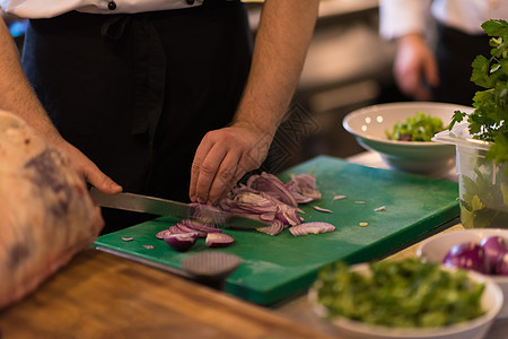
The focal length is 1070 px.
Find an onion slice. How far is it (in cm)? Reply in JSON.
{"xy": [311, 228], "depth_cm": 164.5}
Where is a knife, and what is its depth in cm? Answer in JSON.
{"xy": [174, 210], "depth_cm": 164.7}
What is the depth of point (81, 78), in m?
1.835
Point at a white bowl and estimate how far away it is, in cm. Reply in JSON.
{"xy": [403, 150], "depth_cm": 191.9}
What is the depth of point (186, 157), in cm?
189.7
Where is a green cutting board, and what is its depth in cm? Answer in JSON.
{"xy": [315, 251], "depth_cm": 156.4}
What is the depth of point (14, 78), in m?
1.724
